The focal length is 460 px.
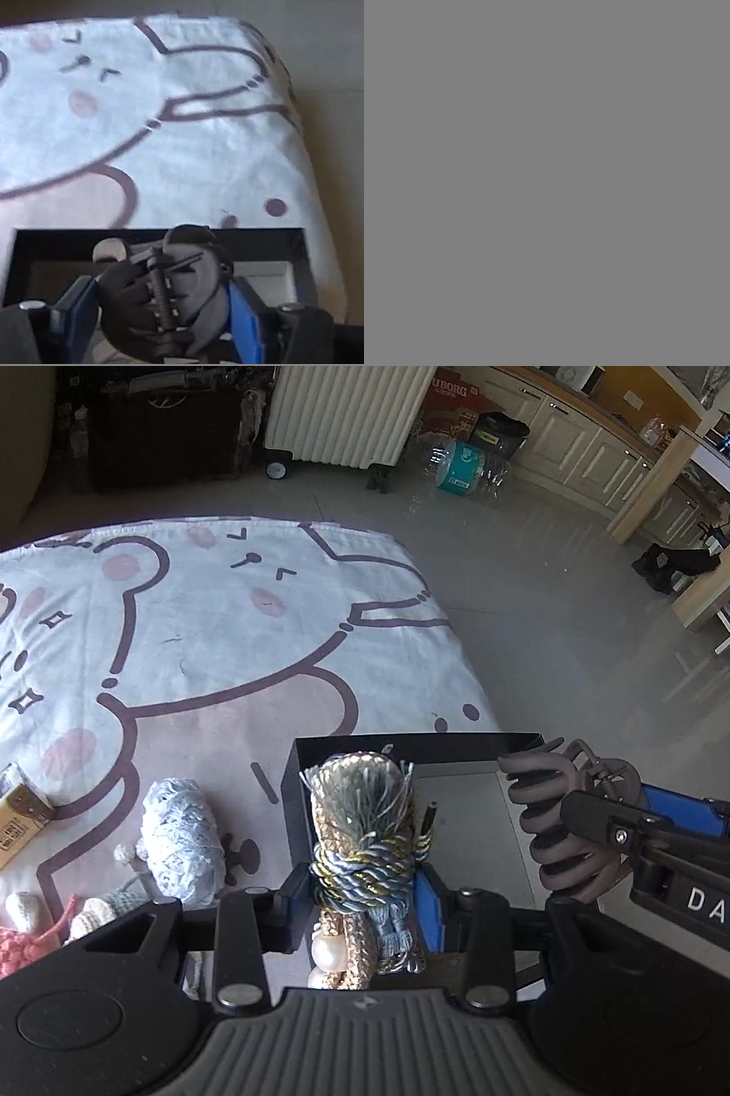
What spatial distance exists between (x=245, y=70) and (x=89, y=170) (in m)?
0.210

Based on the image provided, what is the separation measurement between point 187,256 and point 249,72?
39.1 cm

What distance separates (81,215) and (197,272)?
0.263m

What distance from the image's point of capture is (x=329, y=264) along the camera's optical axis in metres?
0.369

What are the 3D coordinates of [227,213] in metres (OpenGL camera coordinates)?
(0.038, -0.027, -0.383)

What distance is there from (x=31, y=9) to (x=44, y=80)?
0.535 meters

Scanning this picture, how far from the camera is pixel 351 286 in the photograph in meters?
0.517

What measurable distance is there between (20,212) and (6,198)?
0.025m

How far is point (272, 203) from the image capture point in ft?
1.282

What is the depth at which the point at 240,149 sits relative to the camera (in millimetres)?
426

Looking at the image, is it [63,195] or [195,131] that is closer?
[63,195]

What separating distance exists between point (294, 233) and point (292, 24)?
0.673 m

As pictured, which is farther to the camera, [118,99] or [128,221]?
[118,99]

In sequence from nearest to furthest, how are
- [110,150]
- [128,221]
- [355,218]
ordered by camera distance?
[128,221], [110,150], [355,218]

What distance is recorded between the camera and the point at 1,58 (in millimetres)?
529

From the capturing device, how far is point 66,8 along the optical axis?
923mm

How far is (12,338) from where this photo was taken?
0.253 ft

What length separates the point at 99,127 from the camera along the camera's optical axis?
451mm

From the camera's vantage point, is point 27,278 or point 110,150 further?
point 110,150

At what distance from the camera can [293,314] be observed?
3.63 inches

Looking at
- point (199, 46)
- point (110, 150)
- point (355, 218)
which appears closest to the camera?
point (110, 150)

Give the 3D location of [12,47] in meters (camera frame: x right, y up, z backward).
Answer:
(-0.216, 0.172, -0.541)

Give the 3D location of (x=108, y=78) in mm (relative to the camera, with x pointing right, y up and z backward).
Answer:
(-81, 115, -498)
